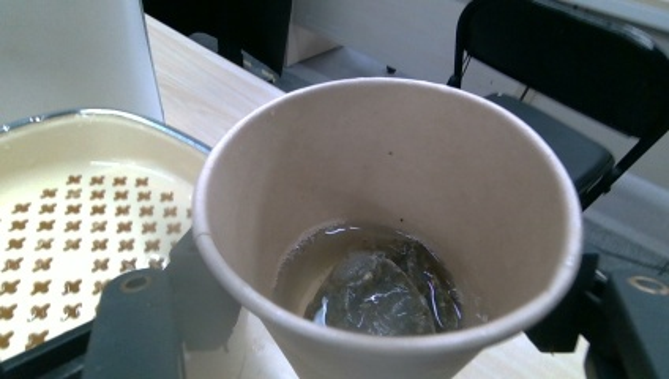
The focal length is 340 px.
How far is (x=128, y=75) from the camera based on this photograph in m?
0.241

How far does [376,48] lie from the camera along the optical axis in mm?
1601

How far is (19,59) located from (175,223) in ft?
0.453

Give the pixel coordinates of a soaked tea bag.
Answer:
(379, 294)

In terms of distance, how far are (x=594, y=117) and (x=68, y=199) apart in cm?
82.6

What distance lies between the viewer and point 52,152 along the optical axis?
17.6 centimetres

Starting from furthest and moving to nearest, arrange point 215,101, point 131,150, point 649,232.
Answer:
point 649,232 > point 215,101 > point 131,150

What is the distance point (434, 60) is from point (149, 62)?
138.0 cm

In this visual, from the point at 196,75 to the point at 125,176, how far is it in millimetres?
333

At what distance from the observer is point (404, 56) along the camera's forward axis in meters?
1.525

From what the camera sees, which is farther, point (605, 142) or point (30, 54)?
point (605, 142)

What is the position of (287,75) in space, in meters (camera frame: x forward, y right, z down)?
(1.844, -0.247, -0.613)

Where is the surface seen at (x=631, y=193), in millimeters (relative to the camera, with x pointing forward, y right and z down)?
(1322, 1159, 17)

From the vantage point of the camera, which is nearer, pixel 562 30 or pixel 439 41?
pixel 562 30

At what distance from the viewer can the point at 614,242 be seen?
1.363 m

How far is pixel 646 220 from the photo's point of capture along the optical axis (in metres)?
1.330

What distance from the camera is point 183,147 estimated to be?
176 millimetres

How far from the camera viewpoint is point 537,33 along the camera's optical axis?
648 mm
